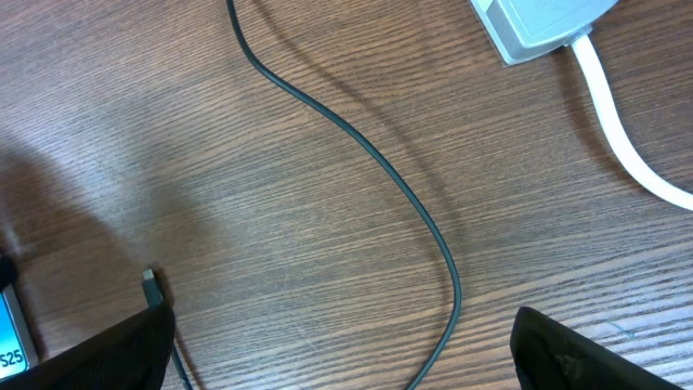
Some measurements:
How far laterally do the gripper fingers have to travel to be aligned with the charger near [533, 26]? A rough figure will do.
Right 9 cm.
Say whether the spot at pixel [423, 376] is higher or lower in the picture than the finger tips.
Lower.
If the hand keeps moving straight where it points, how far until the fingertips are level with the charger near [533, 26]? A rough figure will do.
Around 11 cm.
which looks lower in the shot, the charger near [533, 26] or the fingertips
The fingertips.
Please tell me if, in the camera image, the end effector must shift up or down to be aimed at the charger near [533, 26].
Up.
